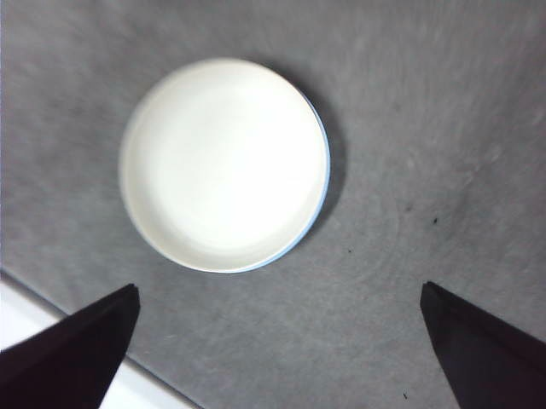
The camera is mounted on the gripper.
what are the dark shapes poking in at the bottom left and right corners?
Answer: they look like the two fingers of the gripper.
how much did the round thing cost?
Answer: i can't tell its price from a photo.
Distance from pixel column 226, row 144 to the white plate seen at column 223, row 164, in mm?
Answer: Approx. 21 mm
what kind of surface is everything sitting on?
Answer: a dark grey, mottled surface
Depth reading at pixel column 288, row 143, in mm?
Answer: Approx. 368 mm
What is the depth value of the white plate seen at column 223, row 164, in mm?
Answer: Approx. 389 mm
